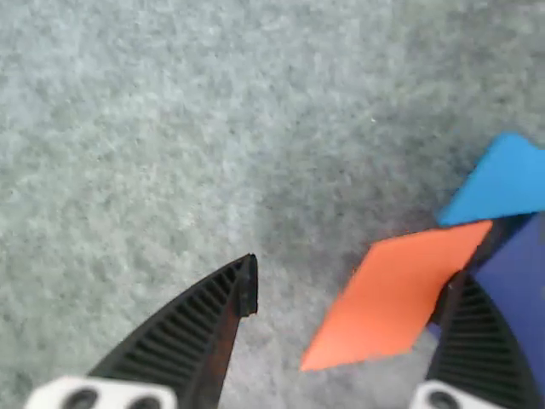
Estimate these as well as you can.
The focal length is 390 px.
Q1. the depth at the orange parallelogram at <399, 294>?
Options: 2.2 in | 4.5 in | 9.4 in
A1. 4.5 in

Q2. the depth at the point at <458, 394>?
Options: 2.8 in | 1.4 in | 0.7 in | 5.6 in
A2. 2.8 in

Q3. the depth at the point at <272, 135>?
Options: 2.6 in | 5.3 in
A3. 5.3 in

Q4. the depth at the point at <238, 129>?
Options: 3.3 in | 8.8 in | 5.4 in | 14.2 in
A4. 5.4 in

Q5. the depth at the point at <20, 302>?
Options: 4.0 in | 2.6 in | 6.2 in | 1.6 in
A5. 6.2 in

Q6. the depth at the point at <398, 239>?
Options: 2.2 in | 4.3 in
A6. 4.3 in

